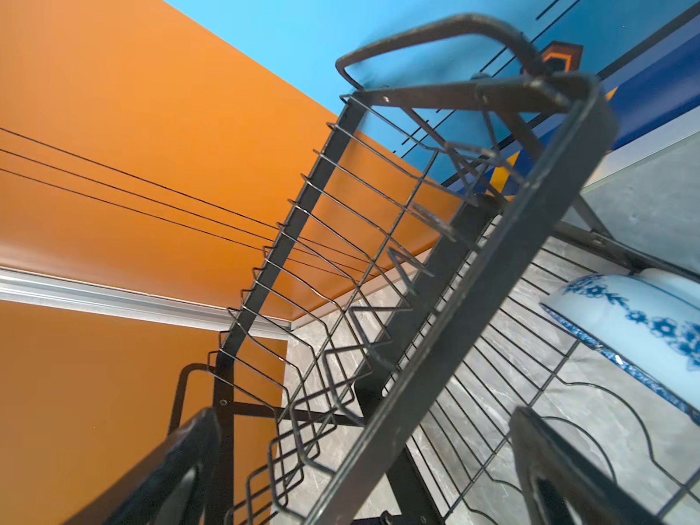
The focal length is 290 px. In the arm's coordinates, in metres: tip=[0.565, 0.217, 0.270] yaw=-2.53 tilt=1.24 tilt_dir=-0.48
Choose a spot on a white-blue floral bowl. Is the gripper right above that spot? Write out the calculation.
White-blue floral bowl: at (660, 325)
Spot straight below the gripper: (622, 428)
Gap right in the picture ~ 0.061 m
Gap up in the picture ~ 0.042 m
Picture right, in the arm's axes = (cos(yaw), sin(yaw)) = (cos(-2.53), sin(-2.53)) = (-0.819, -0.574)
Picture up, in the arm's axes = (-sin(yaw), cos(yaw)) = (0.574, -0.819)
Move = gap right * picture right + gap up * picture up = 0.061 * (-0.819, -0.574) + 0.042 * (0.574, -0.819) = (-0.026, -0.069) m
Target = tip + move = (0.565, 0.217) + (-0.026, -0.069) = (0.539, 0.148) m
Distance to move = sqrt((-0.026)**2 + (-0.069)**2) = 0.074 m
Lined up (within 0.02 m)? 0.074 >= 0.02, so no
